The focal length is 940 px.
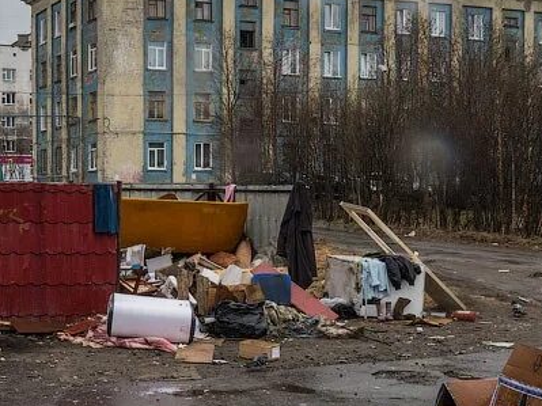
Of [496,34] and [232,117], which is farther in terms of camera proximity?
[232,117]

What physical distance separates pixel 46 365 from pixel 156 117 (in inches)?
1785

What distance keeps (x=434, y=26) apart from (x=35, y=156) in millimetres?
27413

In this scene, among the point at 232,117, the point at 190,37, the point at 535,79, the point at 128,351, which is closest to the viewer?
the point at 128,351

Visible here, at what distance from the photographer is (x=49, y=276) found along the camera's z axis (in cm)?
1202

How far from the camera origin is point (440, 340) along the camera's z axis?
12.6 metres

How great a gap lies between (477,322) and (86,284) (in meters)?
5.70

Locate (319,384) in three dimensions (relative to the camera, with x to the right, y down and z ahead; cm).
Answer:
(47, 181, 952)

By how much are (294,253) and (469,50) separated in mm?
21750

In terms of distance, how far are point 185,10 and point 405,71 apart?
63.6 feet

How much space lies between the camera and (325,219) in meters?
38.0

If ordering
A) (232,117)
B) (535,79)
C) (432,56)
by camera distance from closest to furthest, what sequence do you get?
(535,79) < (432,56) < (232,117)

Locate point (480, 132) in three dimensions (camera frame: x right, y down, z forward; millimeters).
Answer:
(6562, -2241, 32226)

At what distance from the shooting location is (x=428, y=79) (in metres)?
36.7

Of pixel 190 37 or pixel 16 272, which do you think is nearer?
pixel 16 272

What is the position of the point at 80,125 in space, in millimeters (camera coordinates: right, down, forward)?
(-11578, -4781, 56696)

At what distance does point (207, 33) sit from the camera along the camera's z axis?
55427mm

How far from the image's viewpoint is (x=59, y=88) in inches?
2354

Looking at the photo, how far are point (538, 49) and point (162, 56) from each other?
23827 mm

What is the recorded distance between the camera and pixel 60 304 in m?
12.1

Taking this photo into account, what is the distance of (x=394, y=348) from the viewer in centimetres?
1192

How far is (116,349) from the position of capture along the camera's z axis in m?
11.0

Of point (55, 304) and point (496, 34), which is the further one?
point (496, 34)
